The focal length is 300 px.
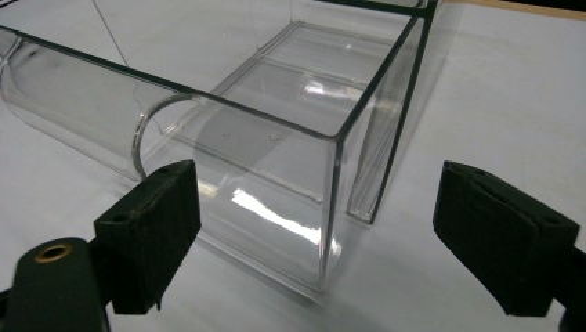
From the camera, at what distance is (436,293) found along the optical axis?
0.137 m

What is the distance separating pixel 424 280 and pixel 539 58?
23.5 cm

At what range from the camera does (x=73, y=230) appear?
0.169 m

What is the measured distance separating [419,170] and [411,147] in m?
0.020

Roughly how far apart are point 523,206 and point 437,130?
0.477ft

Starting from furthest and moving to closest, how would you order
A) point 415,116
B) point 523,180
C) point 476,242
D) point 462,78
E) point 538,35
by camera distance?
point 538,35, point 462,78, point 415,116, point 523,180, point 476,242

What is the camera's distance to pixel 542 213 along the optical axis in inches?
2.64

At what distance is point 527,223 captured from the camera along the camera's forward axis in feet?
0.216

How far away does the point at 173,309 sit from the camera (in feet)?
0.455

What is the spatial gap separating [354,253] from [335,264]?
0.038 ft

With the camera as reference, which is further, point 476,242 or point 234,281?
point 234,281

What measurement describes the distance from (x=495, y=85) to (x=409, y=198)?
13.8cm

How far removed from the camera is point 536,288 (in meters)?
0.068

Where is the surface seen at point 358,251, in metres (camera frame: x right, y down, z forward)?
(0.034, 0.043, 0.152)

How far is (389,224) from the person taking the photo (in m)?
0.160

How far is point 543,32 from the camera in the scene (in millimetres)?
280

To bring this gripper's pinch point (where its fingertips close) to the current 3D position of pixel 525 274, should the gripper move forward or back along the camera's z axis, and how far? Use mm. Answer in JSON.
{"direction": "back", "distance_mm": 45}

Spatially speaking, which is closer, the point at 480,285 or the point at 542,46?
the point at 480,285

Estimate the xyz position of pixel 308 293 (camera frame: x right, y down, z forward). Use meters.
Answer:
(0.008, 0.059, 0.140)

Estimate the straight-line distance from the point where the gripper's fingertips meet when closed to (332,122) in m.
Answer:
0.110

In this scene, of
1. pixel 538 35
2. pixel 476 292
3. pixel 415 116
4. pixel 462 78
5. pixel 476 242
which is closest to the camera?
pixel 476 242

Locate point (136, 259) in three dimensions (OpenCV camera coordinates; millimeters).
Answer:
(-34, 20, 64)

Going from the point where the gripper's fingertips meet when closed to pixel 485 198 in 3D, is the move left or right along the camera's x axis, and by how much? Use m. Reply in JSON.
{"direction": "right", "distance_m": 0.041}

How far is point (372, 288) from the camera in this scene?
5.52 inches

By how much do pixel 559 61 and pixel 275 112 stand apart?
24.1 cm

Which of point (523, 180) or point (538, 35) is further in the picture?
point (538, 35)

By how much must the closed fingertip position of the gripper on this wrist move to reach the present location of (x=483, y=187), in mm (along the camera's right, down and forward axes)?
(42, -3, -33)
